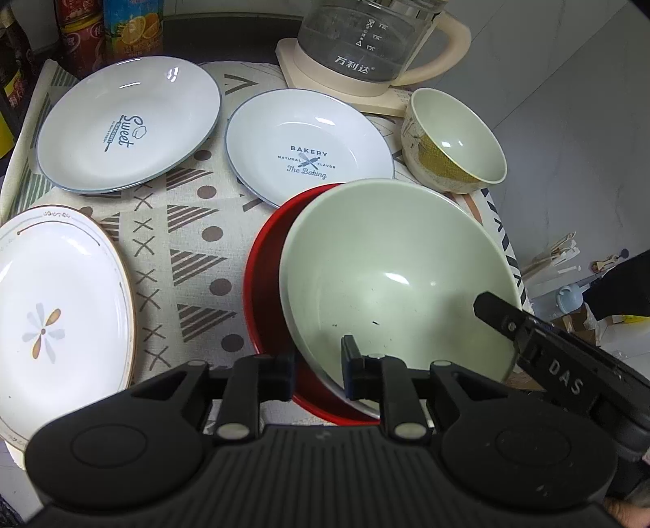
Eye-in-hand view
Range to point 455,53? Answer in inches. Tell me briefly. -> In camera coordinates, point 455,53 has a depth of 11.3 in.
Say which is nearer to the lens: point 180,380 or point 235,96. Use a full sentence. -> Looking at point 180,380 and point 235,96, the camera sits closer to point 180,380.
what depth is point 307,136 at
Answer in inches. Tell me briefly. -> The photo places point 307,136 at a depth of 11.9 in.
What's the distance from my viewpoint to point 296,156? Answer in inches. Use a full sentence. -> Relative to the camera, point 296,156 sits at a depth of 11.5 in.
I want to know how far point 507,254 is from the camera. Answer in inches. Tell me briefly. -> Point 507,254 appears at a camera distance of 14.2 in.
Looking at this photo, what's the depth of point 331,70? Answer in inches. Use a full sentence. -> From where the picture was taken, point 331,70 is about 11.5 in away.
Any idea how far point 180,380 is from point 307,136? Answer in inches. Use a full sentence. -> The segment joining point 180,380 and point 307,136 has a length of 11.2 in.
